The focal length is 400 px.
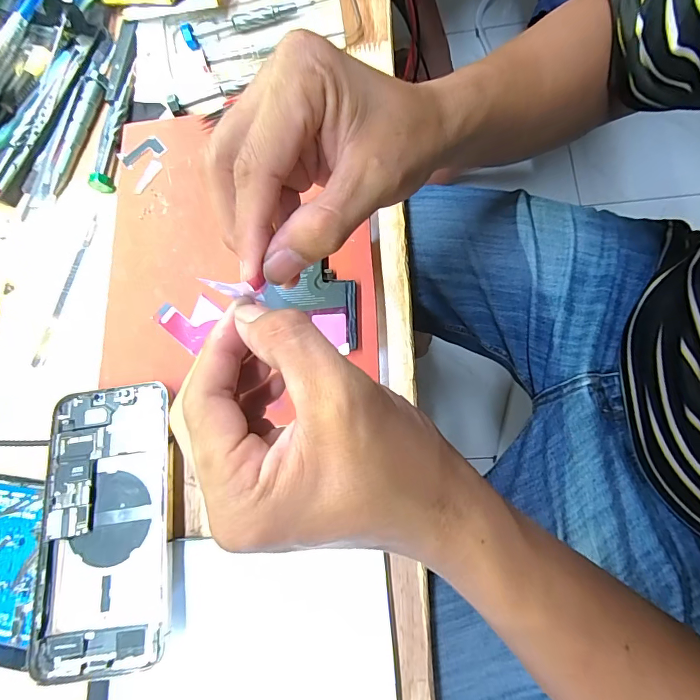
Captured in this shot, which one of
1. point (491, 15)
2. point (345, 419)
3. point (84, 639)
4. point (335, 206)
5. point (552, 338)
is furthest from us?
point (491, 15)

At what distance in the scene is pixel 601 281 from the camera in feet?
1.268

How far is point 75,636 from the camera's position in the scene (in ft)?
0.767

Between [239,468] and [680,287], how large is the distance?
378 mm

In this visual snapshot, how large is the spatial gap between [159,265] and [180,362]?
0.250 ft

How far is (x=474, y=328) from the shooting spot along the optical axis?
1.483ft

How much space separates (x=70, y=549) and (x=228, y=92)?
33.9 cm

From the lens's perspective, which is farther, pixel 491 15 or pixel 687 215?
pixel 491 15

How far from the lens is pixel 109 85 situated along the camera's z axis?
331 mm

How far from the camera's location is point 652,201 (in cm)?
99.6

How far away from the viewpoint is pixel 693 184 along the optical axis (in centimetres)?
96.0

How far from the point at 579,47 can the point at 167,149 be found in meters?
0.302

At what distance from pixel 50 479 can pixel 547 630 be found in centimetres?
28.2

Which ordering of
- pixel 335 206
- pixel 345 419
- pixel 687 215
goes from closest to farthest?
pixel 345 419 → pixel 335 206 → pixel 687 215

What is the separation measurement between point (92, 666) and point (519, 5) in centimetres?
161.5

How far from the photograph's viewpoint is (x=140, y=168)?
1.028ft

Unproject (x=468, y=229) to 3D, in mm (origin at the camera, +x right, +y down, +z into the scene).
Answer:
(121, -123, 405)

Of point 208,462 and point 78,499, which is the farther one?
point 78,499

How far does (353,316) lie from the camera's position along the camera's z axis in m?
0.265

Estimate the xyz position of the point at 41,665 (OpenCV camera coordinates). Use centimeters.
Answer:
(-16.9, 17.2, 23.0)

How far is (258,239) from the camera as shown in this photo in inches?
6.13

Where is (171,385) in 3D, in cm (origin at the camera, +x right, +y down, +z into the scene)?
(-12.0, 2.4, 27.4)

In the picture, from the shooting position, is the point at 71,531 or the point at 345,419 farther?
the point at 71,531
